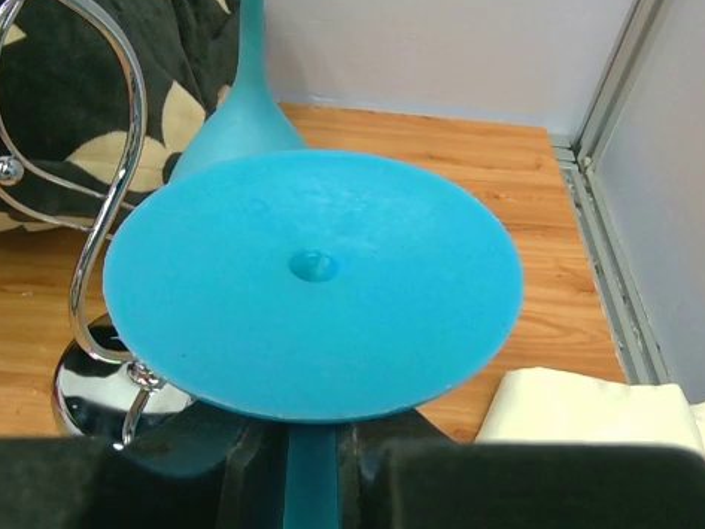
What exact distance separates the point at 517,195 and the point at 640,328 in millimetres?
191

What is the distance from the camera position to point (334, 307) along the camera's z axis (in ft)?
0.322

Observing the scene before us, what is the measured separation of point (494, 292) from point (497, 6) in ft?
2.143

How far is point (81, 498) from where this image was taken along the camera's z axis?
34 millimetres

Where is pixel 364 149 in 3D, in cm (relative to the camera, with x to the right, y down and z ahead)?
(1.4, -13.6, 69.2)

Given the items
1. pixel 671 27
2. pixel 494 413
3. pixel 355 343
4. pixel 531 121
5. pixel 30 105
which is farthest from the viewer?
pixel 531 121

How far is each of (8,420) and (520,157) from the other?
596mm

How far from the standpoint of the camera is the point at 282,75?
0.741 m

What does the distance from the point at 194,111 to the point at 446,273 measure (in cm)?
40.5

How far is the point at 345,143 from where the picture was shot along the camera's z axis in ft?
2.294

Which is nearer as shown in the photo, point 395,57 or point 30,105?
point 30,105

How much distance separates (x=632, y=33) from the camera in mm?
657

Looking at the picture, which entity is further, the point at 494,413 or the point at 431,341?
the point at 494,413

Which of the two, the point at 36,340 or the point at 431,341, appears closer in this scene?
the point at 431,341

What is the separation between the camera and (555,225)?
62.6 cm

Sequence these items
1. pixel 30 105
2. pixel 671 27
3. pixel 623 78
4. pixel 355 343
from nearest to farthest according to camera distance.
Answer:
pixel 355 343
pixel 30 105
pixel 671 27
pixel 623 78

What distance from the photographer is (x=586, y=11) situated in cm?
66.1

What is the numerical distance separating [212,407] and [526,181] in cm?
63.7

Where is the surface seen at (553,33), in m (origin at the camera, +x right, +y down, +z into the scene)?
(0.236, -0.272, 0.683)

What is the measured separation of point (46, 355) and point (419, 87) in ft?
1.734

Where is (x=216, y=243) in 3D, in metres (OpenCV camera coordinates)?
(-0.025, -0.004, 0.107)

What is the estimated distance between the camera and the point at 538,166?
0.699 metres

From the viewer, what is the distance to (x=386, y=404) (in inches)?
3.33
